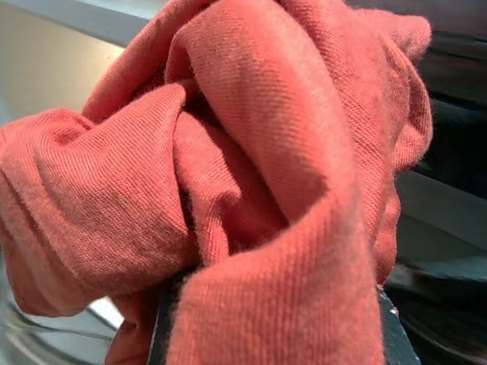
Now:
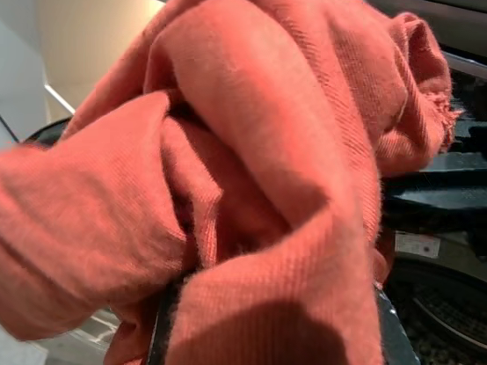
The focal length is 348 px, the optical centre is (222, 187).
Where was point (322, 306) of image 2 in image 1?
moved
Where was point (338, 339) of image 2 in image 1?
moved
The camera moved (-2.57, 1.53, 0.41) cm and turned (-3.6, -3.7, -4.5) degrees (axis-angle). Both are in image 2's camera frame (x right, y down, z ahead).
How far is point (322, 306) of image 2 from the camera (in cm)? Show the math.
Match in image 1: it moved, so can't triangulate
Depth by eye ≈ 5.8 cm
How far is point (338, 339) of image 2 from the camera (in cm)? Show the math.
Match in image 1: it moved, so can't triangulate
Depth by eye ≈ 5.9 cm
